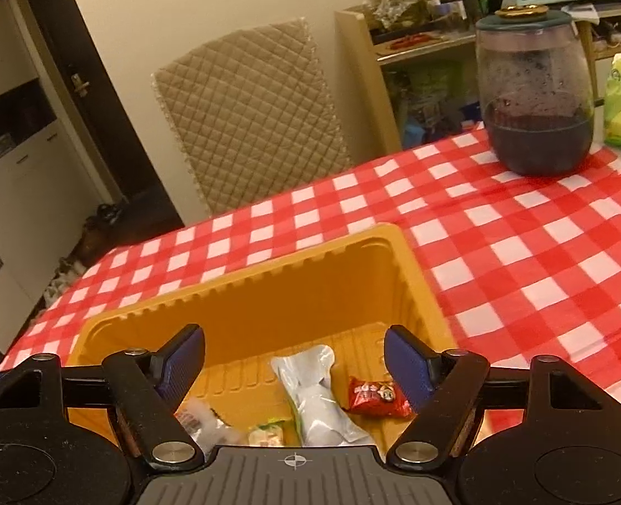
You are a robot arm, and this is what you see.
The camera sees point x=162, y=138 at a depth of 50 inches.
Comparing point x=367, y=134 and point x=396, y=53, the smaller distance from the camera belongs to point x=396, y=53.
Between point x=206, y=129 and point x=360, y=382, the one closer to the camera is point x=360, y=382.
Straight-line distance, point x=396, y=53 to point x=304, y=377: 30 inches.
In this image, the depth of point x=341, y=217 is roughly 17 inches.
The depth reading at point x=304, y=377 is 10 inches.
